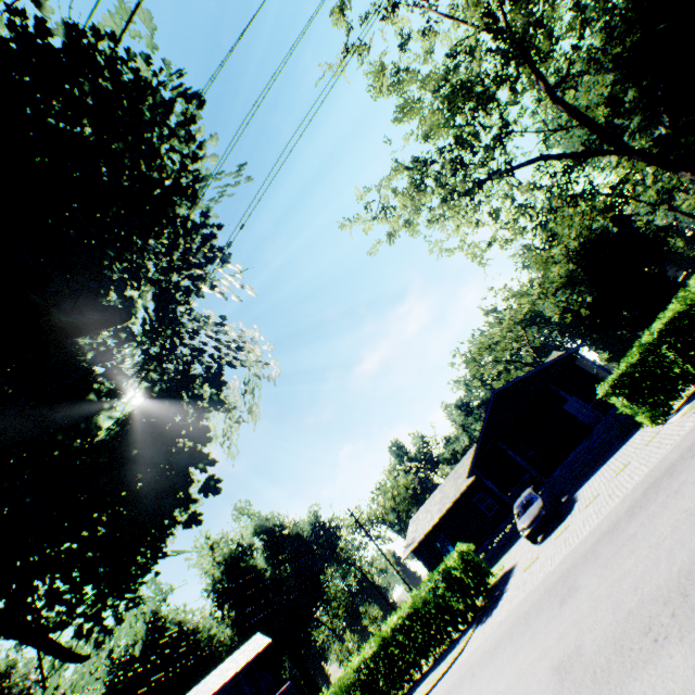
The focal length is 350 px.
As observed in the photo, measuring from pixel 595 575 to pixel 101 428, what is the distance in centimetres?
1264

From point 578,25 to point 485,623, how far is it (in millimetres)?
30455

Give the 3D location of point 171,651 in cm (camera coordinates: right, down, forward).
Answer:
(-2891, 4973, 5694)

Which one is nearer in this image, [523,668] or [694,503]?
[694,503]

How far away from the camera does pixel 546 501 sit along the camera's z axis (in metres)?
16.3

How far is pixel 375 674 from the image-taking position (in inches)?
622

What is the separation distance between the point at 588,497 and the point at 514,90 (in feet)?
70.1

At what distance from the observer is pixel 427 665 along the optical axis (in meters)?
15.2

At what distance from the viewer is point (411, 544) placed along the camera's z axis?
96.1 feet

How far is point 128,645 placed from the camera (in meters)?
59.2

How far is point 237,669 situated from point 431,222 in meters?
40.2

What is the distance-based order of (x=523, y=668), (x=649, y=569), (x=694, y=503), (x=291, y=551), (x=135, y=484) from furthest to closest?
(x=291, y=551) → (x=135, y=484) → (x=523, y=668) → (x=694, y=503) → (x=649, y=569)

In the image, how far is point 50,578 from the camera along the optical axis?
9172mm

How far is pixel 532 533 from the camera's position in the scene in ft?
51.1

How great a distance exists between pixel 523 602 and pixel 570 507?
7.10m

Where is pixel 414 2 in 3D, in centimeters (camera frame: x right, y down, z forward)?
(303, -1562, 1574)

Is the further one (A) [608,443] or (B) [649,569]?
(A) [608,443]

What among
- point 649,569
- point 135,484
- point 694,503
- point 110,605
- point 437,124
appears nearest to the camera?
point 649,569

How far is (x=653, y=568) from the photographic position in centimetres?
579

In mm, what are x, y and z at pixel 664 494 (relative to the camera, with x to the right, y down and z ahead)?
(7038, 3272, 7727)

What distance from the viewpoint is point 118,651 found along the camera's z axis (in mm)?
54656

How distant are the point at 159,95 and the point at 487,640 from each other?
57.5ft

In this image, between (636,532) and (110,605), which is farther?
(110,605)
